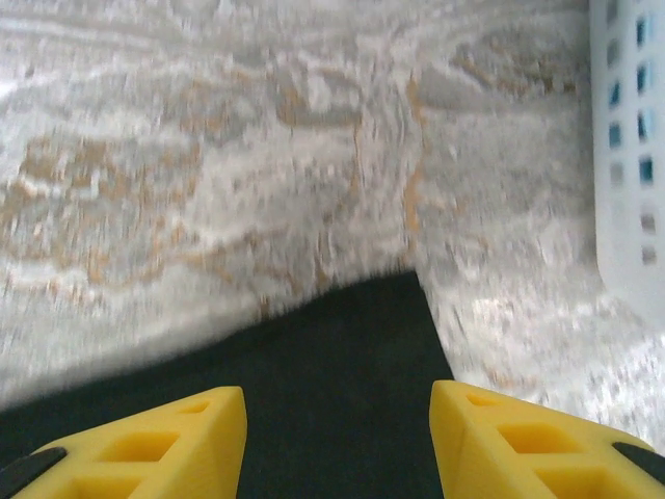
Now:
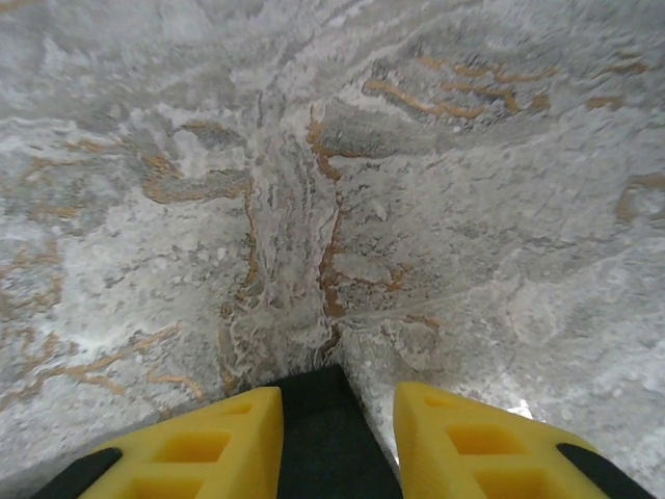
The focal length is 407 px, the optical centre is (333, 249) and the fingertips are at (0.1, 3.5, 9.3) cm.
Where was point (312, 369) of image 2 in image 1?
[389, 274]
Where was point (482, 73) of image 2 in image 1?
[531, 62]
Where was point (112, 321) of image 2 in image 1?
[233, 219]
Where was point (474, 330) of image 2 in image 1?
[513, 251]
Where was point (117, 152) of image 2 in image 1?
[261, 84]
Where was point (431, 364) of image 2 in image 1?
[480, 276]
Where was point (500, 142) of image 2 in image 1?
[540, 112]
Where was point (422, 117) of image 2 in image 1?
[488, 88]
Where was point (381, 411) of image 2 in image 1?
[439, 315]
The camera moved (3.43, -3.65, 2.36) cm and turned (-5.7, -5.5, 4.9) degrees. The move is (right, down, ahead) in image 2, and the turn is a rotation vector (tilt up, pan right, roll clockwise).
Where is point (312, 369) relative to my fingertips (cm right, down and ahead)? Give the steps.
Same point in image 1: (389, 274)
Lens distortion: small
With the camera's turn undone = (389, 274) rotated by (5.7, 5.5, -4.9) degrees = (430, 227)
Disparity in y = 227 - 369 = -142 px
Pixels from centre = 227 - 249 = -22 px
Depth = (focal length * move down - pixels from centre * move ahead) / disparity = (407 * (-3.65) - (-22) * 2.36) / (-142) = (-1485.55 - (-51.92)) / (-142) = -1433.63 / (-142) = 10.1 cm
Right of the camera = (x - centre x) * depth / focal length = (312 - 333) * 10.1 / 407 = -0.5 cm
Down from the camera = (y - centre y) * depth / focal length = (369 - 249) * 10.1 / 407 = 3.0 cm
From the fingertips = (right, down, depth) - fingertips = (-0.5, 3.0, 10.1) - (0.1, 3.5, 9.3) = (-0.6, -0.5, 0.8) cm
Between the fingers? maybe
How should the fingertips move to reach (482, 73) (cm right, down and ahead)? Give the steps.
Same point in image 1: (531, 62)
Lens distortion: small
With the camera's turn undone = (531, 62) rotated by (5.7, 5.5, -4.9) degrees = (574, -22)
Disparity in y = -22 - 73 = -95 px
Pixels from centre = -22 - 249 = -271 px
Depth = (focal length * move down - pixels from centre * move ahead) / disparity = (407 * (-3.65) - (-271) * 2.36) / (-95) = (-1485.55 - (-639.56)) / (-95) = -845.99 / (-95) = 8.9 cm
Right of the camera = (x - centre x) * depth / focal length = (482 - 333) * 8.9 / 407 = 3.3 cm
Down from the camera = (y - centre y) * depth / focal length = (73 - 249) * 8.9 / 407 = -3.8 cm
From the fingertips = (right, down, depth) - fingertips = (3.3, -3.8, 8.9) - (0.1, 3.5, 9.3) = (3.2, -7.3, -0.4) cm
Between the fingers? no
